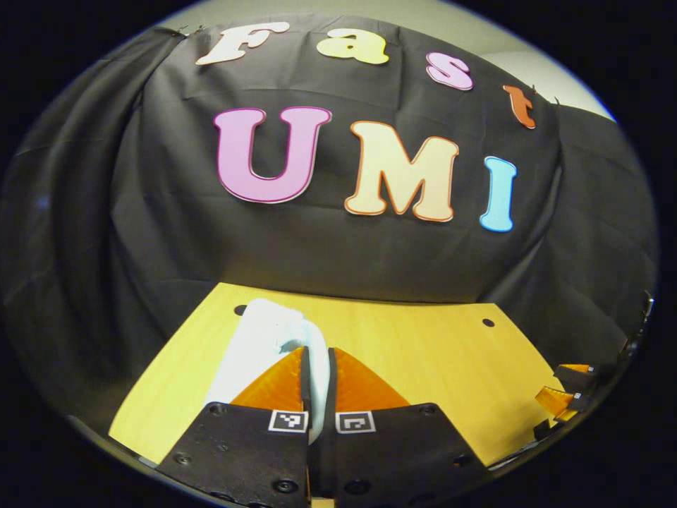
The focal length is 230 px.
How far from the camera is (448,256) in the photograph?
0.707 metres

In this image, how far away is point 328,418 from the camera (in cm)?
5.9

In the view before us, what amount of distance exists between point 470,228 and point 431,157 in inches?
11.59

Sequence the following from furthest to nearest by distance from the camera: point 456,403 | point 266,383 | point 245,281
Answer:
point 245,281, point 456,403, point 266,383

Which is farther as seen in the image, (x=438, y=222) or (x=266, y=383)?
(x=438, y=222)

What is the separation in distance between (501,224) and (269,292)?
87.8 cm

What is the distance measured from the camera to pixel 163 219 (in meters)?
0.600

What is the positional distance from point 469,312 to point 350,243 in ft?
1.771

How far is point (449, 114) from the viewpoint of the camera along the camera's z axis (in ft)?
1.582

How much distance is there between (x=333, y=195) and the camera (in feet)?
1.980

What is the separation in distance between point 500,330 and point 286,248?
2.667 ft

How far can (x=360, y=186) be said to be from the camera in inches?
23.29

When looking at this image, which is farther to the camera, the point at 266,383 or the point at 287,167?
the point at 287,167

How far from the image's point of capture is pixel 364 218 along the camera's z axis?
24.90 inches

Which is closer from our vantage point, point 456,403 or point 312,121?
point 456,403

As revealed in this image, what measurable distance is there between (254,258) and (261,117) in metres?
0.493

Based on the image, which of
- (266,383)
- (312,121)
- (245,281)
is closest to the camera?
(266,383)

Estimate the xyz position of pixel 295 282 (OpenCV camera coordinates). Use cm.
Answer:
(-14.4, 10.8, 73.5)

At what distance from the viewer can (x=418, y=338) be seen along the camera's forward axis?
0.581 metres

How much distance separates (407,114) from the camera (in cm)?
50.3

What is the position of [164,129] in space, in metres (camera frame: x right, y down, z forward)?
(-0.539, -0.458, 0.447)

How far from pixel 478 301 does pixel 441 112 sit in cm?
82.3

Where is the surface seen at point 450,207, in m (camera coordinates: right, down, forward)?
(0.352, -0.165, 0.629)
